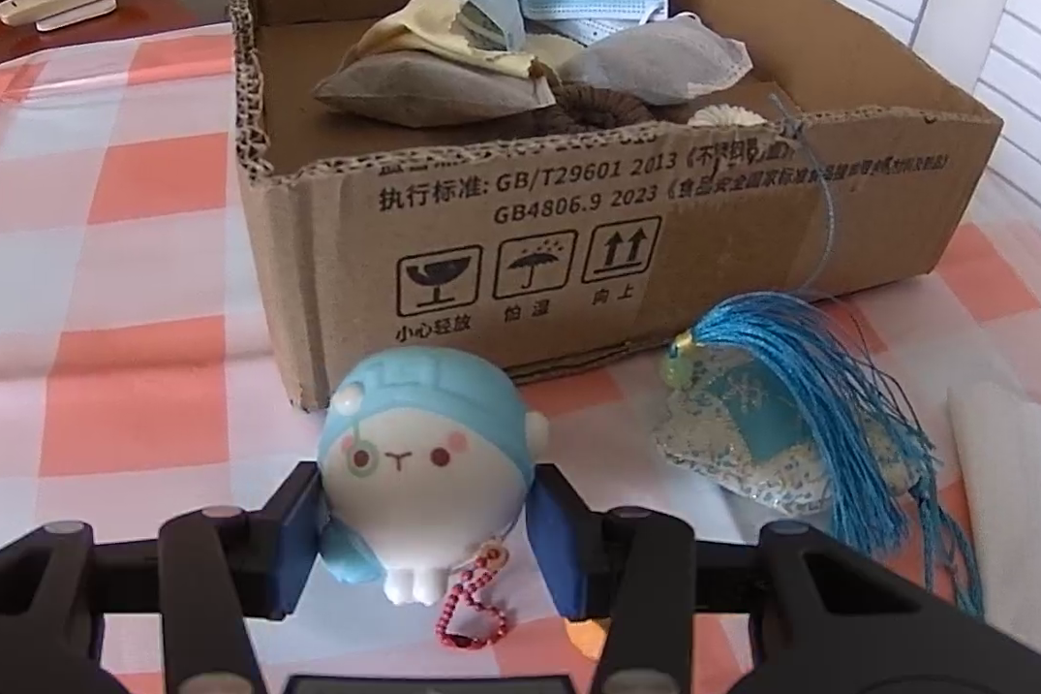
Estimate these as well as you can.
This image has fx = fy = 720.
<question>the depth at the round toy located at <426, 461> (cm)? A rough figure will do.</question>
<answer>13 centimeters.</answer>
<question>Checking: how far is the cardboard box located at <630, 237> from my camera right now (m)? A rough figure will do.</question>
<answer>Somewhere near 0.18 meters.</answer>
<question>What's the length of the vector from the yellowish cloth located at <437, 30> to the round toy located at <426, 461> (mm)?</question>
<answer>They're about 189 millimeters apart.</answer>
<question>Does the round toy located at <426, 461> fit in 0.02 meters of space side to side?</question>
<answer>Nope.</answer>
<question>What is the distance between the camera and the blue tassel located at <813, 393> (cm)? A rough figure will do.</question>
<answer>Approximately 16 centimeters.</answer>
